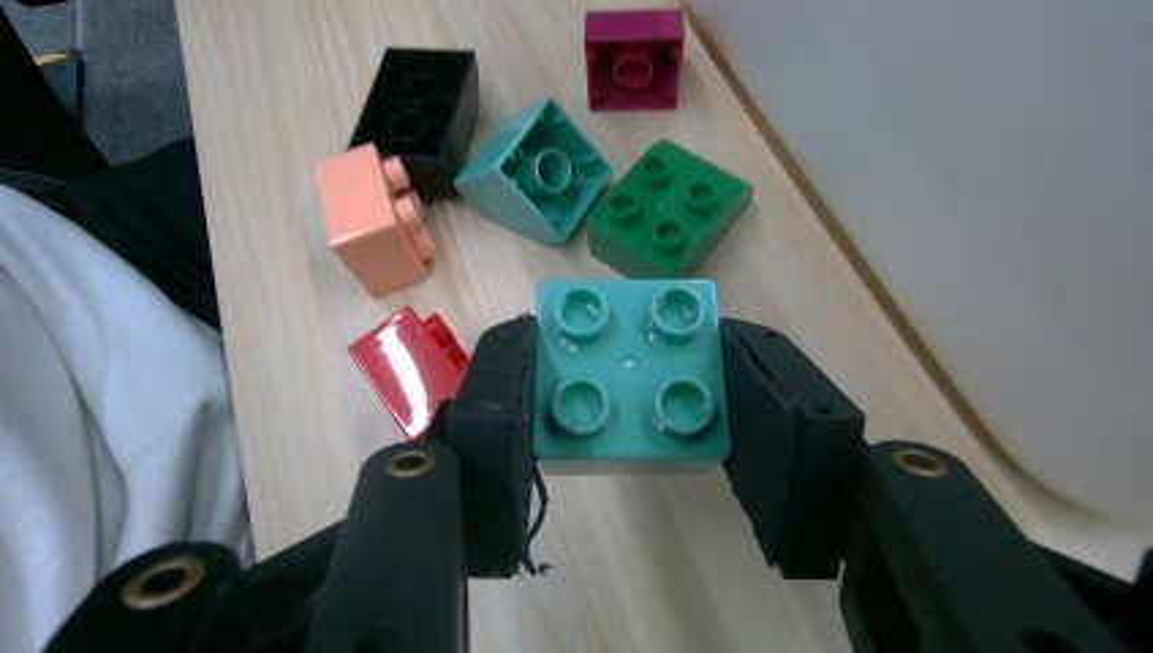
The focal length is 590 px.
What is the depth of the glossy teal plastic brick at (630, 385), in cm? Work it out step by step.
Real size ≈ 3.6 cm
Edges: (630, 281), (630, 472)
Apparent size = 472 - 281 = 191 px
Depth = focal length * real size / apparent size = 590 * 3.6 / 191 = 11.1 cm
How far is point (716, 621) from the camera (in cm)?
14.4
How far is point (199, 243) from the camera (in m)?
0.281
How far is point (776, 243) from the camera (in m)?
0.185
